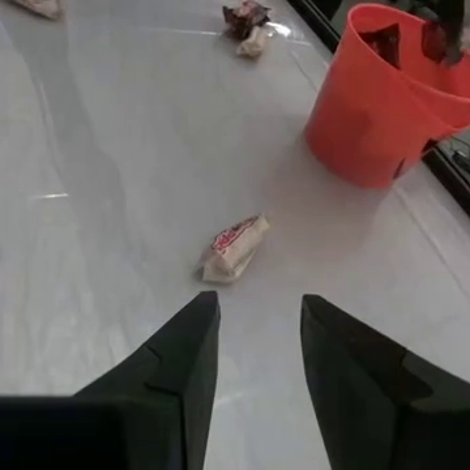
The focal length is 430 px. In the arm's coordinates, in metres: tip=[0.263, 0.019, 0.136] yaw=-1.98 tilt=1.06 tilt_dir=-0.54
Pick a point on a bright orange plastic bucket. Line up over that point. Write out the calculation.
Bright orange plastic bucket: pixel (388, 109)
Going straight down, the gripper lands at: (175, 446)
Offset right in the image ≈ 0.141 m
Offset up in the image ≈ 0.239 m
Image right, in the arm's axes = (cos(yaw), sin(yaw)) = (cos(-1.98), sin(-1.98)) = (-0.398, -0.917)
Image up, in the arm's axes = (-sin(yaw), cos(yaw)) = (0.917, -0.398)
Move = offset right · image right + offset up · image up = 0.141 · (-0.398, -0.917) + 0.239 · (0.917, -0.398) = (0.163, -0.224) m
New position = tip + move = (0.263, 0.019) + (0.163, -0.224) = (0.426, -0.205) m
Distance to move = √(0.163² + (-0.224)²) = 0.277 m
Lined up to begin with (within 0.02 m)? 0.277 ≥ 0.02, so no
